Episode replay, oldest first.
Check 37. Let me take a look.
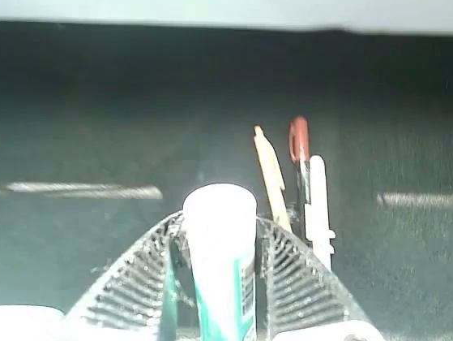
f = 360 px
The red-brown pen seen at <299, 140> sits 31.2 cm from the camera.
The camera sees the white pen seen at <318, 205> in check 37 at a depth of 29.7 cm.
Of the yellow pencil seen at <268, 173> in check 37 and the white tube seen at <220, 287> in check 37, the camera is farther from the yellow pencil.
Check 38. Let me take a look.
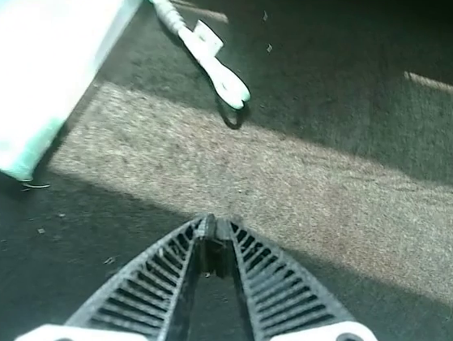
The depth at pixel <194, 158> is 31.3 cm.
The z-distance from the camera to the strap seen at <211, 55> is 34.7 cm.
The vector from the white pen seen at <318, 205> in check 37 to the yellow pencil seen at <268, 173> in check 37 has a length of 5.0 cm.
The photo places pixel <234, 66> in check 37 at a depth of 34.1 cm.
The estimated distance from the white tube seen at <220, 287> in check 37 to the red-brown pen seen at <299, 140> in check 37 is 21.2 cm.
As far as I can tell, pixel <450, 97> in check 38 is 35.1 cm from the camera.
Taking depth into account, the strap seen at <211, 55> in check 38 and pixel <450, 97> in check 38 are 23.7 cm apart.
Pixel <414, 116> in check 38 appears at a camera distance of 34.0 cm.
